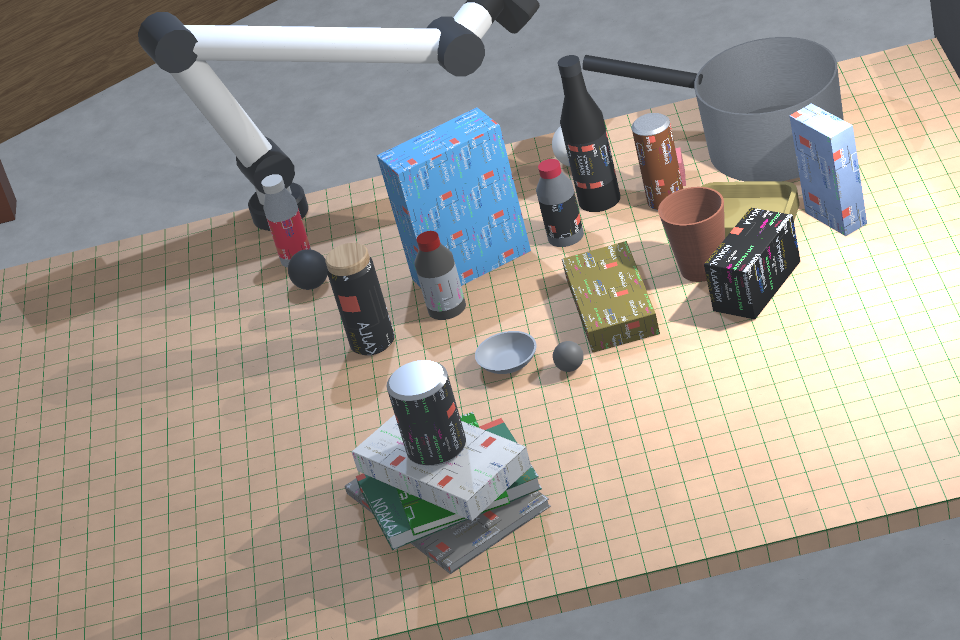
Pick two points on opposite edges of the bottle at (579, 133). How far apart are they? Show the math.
Physical size ≈ 5.8 cm
Opposite edges: (564, 137), (605, 128)
Apparent size = √((605 - 564)² + (137 - 128)²) = 42 px
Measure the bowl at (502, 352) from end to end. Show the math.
Physical size ≈ 7.7 cm
Opposite edges: (475, 352), (534, 352)
Apparent size = 534 - 475 = 59 px
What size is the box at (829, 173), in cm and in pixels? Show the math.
Physical size ≈ 17.2 cm
Opposite edges: (818, 107), (839, 232)
Apparent size = √((839 - 818)² + (232 - 107)²) = 127 px
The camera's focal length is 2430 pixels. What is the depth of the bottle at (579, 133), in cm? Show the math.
Distance = focal length · physical size / apparent size = 2430 · 5.8 / 42 = 335.6 cm
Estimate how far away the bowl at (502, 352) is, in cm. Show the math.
Distance = focal length · physical size / apparent size = 2430 · 7.7 / 59 = 317.1 cm
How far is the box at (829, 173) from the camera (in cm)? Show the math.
Distance = focal length · physical size / apparent size = 2430 · 17.2 / 127 = 329.1 cm
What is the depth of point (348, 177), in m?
5.196
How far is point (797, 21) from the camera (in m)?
5.311
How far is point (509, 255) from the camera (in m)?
3.347
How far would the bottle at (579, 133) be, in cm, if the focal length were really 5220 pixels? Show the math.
Distance = focal length · physical size / apparent size = 5220 · 5.8 / 42 = 720.9 cm
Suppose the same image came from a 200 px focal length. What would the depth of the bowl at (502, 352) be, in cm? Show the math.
Distance = focal length · physical size / apparent size = 200 · 7.7 / 59 = 26.1 cm
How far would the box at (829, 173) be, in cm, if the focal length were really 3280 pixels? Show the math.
Distance = focal length · physical size / apparent size = 3280 · 17.2 / 127 = 444.2 cm
